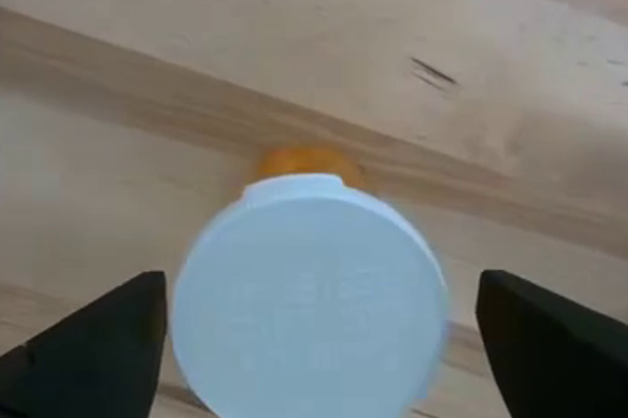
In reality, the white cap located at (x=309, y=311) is 4.3 cm wide.
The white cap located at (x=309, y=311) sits 8.9 cm from the camera.
